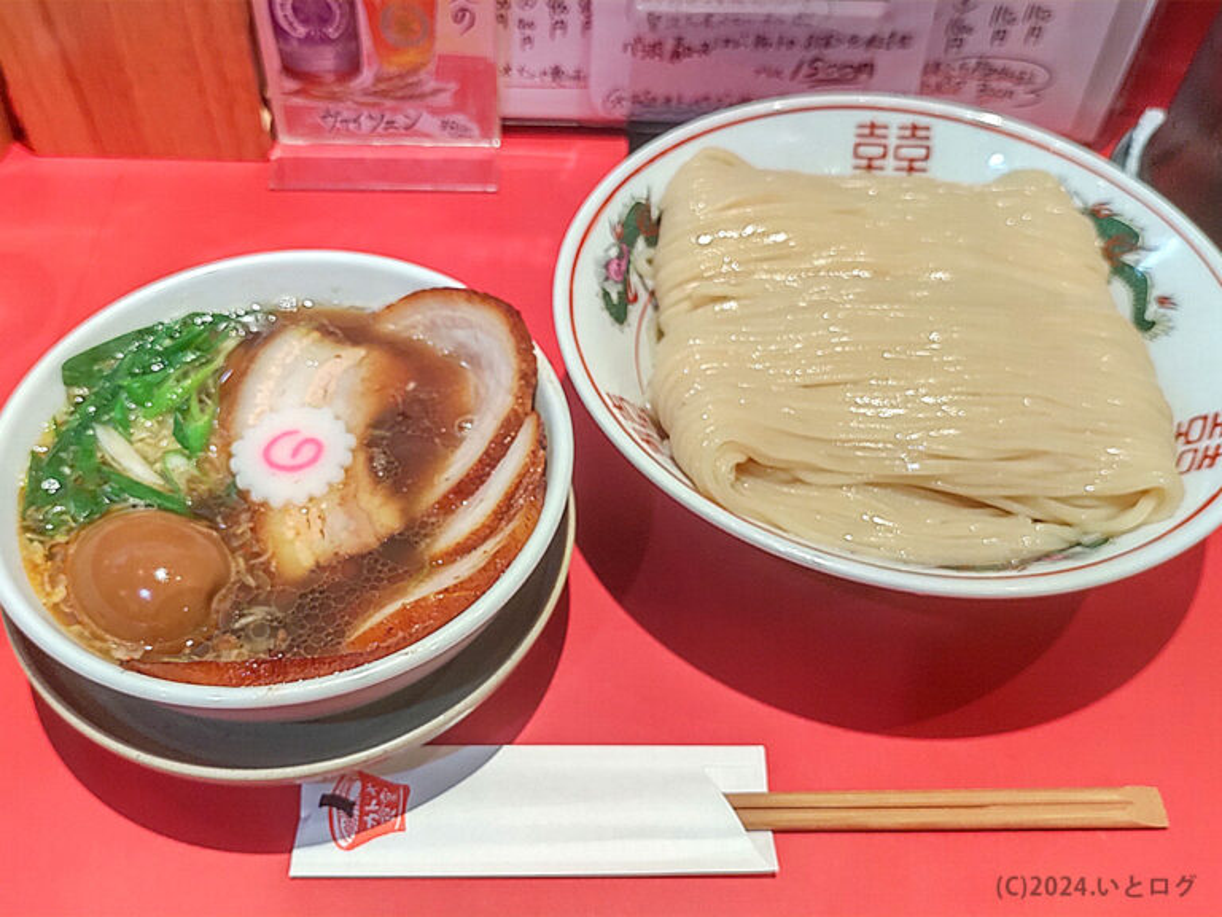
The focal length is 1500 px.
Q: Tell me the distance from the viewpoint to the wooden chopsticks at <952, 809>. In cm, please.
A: 39.1 cm
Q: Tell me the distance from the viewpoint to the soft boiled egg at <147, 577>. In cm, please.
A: 36.1 cm
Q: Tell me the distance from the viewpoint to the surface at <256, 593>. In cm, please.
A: 37.1 cm
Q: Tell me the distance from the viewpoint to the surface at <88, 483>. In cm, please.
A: 38.4 cm
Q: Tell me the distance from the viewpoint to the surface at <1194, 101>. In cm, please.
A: 51.0 cm
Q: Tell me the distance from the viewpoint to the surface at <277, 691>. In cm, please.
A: 33.9 cm
